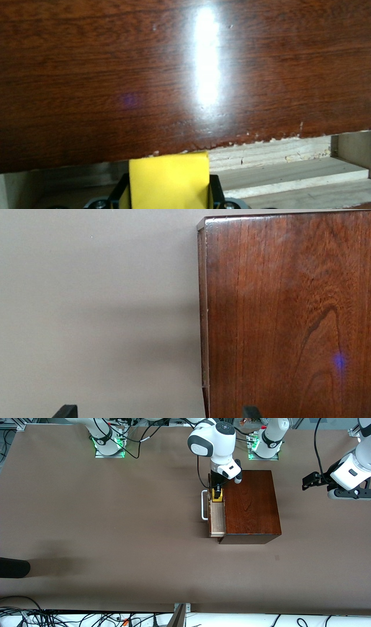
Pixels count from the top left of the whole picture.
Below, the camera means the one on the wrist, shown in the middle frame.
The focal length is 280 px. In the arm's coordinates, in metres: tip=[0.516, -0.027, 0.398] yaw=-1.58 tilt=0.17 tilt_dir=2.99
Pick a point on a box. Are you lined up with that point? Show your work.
Box: at (298, 326)
Going straight down, the gripper lands at: (177, 285)
Gap right in the picture ≈ 0.160 m
Gap up in the picture ≈ -0.017 m
Picture right, in the arm's axes = (cos(yaw), sin(yaw)) = (cos(-1.58), sin(-1.58)) = (-0.009, -1.000)
Picture up, in the arm's axes = (-sin(yaw), cos(yaw)) = (1.000, -0.009)
Move = gap right × picture right + gap up × picture up = 0.160 × (-0.009, -1.000) + (-0.017) × (1.000, -0.009) = (-0.018, -0.160) m
Goal = tip + move = (0.516, -0.027) + (-0.018, -0.160) = (0.498, -0.187) m
Length of the move = √((-0.018)² + (-0.160)²) = 0.161 m
Lined up (within 0.02 m)? 0.161 ≥ 0.02, so no
